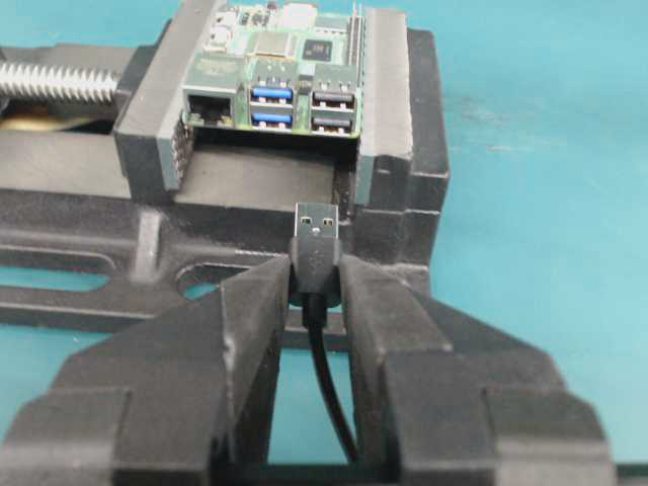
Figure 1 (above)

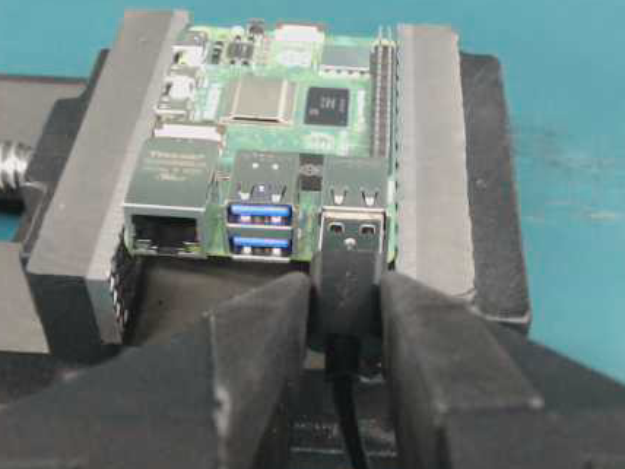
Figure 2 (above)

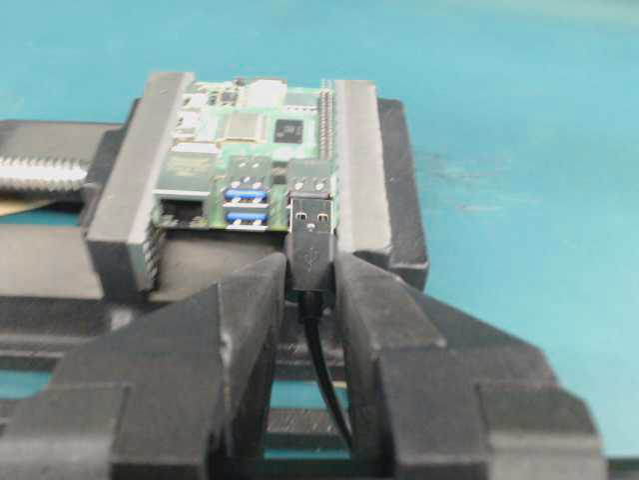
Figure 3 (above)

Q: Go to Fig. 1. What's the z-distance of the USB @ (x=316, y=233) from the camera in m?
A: 0.166 m
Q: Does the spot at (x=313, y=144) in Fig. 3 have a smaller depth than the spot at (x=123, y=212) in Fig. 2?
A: No
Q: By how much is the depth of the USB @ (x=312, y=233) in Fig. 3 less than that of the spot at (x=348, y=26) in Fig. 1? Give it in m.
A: 0.092 m
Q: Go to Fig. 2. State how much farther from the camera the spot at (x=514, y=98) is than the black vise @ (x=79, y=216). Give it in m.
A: 0.132 m
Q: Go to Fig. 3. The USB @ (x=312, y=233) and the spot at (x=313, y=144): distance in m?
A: 0.075 m
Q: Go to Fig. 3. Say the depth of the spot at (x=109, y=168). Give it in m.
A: 0.226 m
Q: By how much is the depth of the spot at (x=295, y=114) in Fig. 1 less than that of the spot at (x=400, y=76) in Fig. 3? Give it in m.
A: 0.184 m
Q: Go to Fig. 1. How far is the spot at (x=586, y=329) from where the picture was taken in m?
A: 0.226 m
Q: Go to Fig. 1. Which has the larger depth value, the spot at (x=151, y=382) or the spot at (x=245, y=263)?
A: The spot at (x=245, y=263)
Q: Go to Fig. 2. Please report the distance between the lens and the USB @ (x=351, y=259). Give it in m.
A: 0.164 m
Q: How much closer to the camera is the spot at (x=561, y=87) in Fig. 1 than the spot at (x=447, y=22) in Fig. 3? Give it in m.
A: 0.102 m
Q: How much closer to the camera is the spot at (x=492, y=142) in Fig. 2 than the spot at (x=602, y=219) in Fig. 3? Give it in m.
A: 0.060 m
